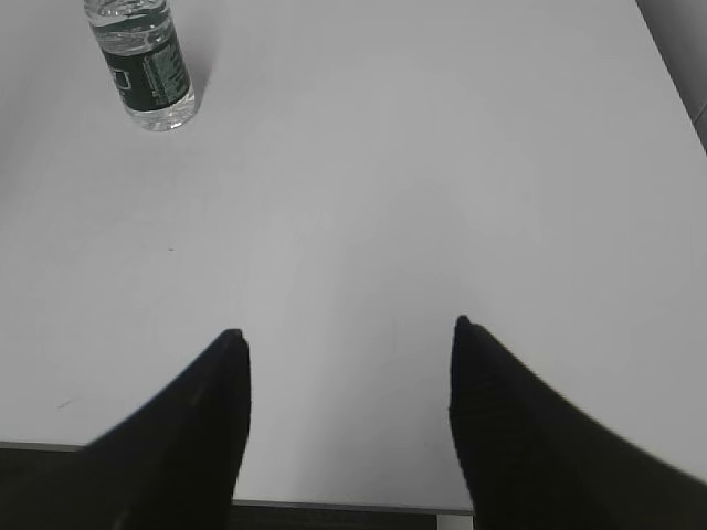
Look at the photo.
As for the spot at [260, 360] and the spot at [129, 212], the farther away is the spot at [129, 212].
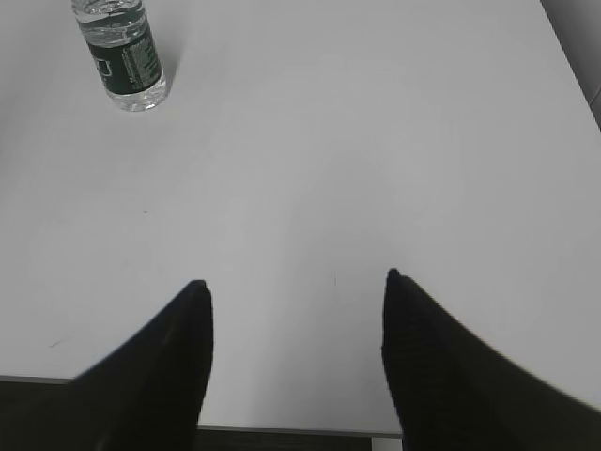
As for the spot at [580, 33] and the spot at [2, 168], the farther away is the spot at [580, 33].
